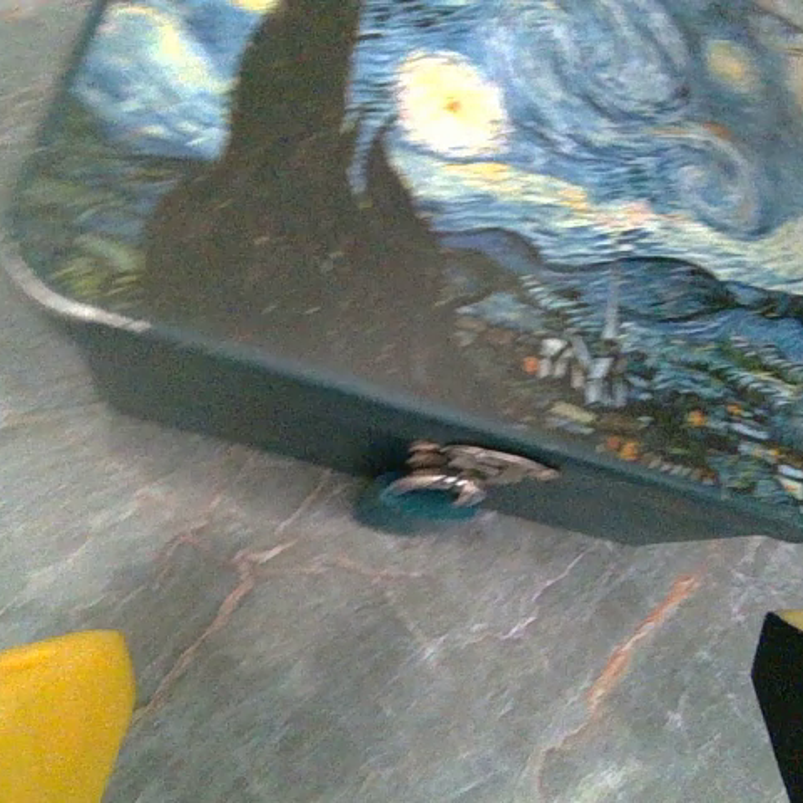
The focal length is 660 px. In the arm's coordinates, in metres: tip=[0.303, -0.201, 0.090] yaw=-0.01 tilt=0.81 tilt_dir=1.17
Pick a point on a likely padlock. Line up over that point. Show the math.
Likely padlock: at (459, 475)
Spot straight below the gripper: (326, 624)
Error right in the picture ≈ 0.017 m
Error up in the picture ≈ 0.031 m
Picture right, in the arm's axes = (cos(yaw), sin(yaw)) = (cos(-0.01), sin(-0.01)) = (1.000, -0.010)
Picture up, in the arm's axes = (-sin(yaw), cos(yaw)) = (0.010, 1.000)
Move = error right × picture right + error up × picture up = 0.017 × (1.000, -0.010) + 0.031 × (0.010, 1.000) = (0.017, 0.031) m
New position = tip + move = (0.303, -0.201) + (0.017, 0.031) = (0.320, -0.170) m
Distance to move = √(0.017² + 0.031²) = 0.035 m
Lined up before moving (within 0.02 m)? 0.035 ≥ 0.02, so no
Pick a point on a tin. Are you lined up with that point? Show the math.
Tin: at (223, 388)
Spot straight below the gripper: (326, 624)
Error right in the picture ≈ -0.031 m
Error up in the picture ≈ 0.043 m
Picture right, in the arm's axes = (cos(yaw), sin(yaw)) = (cos(-0.01), sin(-0.01)) = (1.000, -0.010)
Picture up, in the arm's axes = (-sin(yaw), cos(yaw)) = (0.010, 1.000)
Move = error right × picture right + error up × picture up = -0.031 × (1.000, -0.010) + 0.043 × (0.010, 1.000) = (-0.031, 0.043) m
New position = tip + move = (0.303, -0.201) + (-0.031, 0.043) = (0.272, -0.158) m
Distance to move = √((-0.031)² + 0.043²) = 0.053 m
Lined up (within 0.02 m)? 0.053 ≥ 0.02, so no
